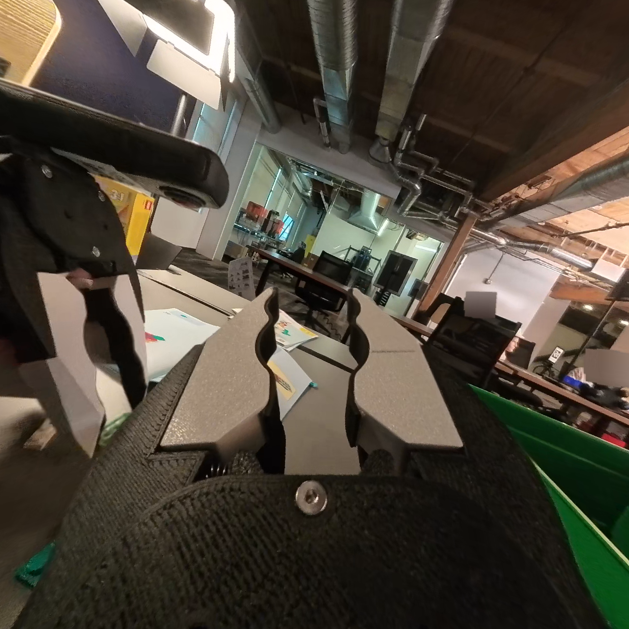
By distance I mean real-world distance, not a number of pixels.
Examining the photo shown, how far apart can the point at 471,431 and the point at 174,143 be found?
0.565 ft

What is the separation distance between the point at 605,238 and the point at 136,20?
6431 millimetres

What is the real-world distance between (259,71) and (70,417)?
5271 mm

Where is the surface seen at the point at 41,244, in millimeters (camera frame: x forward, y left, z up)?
(127, 131, 34)

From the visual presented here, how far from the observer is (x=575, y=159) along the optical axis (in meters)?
3.238

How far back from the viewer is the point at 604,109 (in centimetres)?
226.2

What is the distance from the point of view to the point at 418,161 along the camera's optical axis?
446.5cm

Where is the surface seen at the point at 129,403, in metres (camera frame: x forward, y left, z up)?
(0.191, 0.134, -0.064)

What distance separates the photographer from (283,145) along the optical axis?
4967mm

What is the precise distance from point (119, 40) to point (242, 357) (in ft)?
7.470

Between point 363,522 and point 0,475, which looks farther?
point 0,475

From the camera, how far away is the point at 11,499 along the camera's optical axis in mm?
123

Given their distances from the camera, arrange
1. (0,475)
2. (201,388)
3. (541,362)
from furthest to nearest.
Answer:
(541,362)
(0,475)
(201,388)

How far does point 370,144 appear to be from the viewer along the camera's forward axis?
186.11 inches

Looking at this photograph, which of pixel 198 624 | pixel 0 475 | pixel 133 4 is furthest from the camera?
pixel 133 4

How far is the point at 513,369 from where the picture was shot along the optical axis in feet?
7.038

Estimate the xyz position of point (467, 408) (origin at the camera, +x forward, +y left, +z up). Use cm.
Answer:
(7.2, -4.1, -2.5)

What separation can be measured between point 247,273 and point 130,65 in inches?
59.08

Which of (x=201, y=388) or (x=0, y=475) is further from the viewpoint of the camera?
(x=0, y=475)

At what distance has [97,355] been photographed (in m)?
0.187

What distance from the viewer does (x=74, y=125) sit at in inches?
4.95

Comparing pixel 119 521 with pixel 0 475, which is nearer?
pixel 119 521

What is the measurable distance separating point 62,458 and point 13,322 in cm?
8.6
